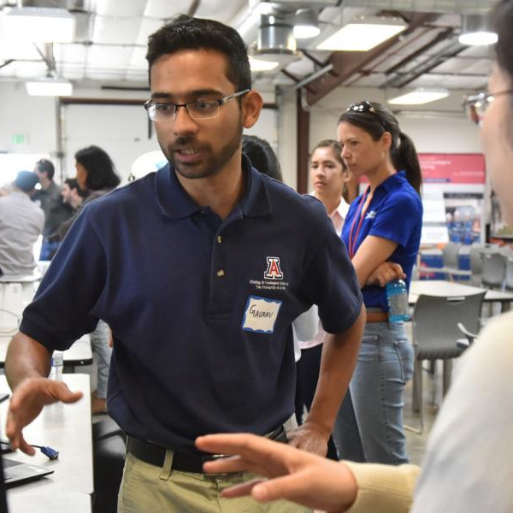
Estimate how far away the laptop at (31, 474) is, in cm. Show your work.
Endpoints: (2, 462), (53, 473)
Real size ≈ 12.5 cm
Apparent size = √((53 - 2)² + (473 - 462)²) = 52 px
Focal length ≈ 720 px
Depth = focal length × real size / apparent size = 720 × 12.5 / 52 = 173.1 cm
